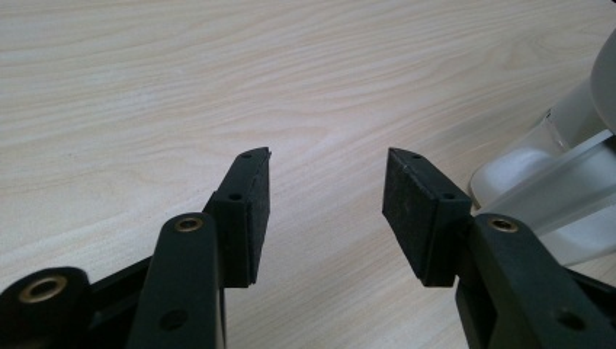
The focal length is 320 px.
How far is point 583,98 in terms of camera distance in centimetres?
13.5

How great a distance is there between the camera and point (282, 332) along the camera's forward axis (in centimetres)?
14.3

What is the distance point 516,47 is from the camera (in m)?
0.32

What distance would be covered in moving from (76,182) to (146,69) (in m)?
0.09

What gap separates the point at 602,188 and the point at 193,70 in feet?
0.74

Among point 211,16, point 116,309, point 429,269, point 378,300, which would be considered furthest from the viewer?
point 211,16

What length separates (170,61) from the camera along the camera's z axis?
8.57 inches

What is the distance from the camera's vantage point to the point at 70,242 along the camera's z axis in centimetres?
14.6

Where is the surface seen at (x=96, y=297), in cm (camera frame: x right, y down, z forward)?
(-4.3, 2.5, 6.3)

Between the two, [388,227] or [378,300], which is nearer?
[378,300]

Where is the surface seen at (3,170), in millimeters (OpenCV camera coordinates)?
(-153, -2, 158)

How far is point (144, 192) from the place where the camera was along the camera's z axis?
0.17m

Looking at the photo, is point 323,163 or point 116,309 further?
point 323,163

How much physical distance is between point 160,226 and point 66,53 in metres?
0.14

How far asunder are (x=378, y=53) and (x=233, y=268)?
238 mm

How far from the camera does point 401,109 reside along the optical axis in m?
0.24

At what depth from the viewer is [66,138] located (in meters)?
0.17
